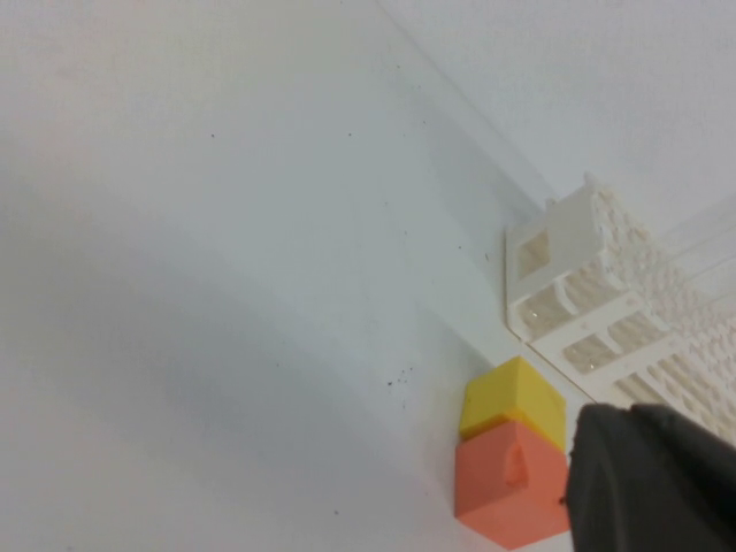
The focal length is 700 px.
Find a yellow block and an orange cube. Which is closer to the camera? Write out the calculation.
Yellow block: at (510, 393), depth ≈ 31.2 cm
Orange cube: at (510, 470), depth ≈ 28.1 cm
Depths: 28.1 < 31.2
Answer: orange cube
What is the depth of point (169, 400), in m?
0.229
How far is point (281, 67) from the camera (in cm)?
41.7
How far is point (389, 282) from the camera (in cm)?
35.3
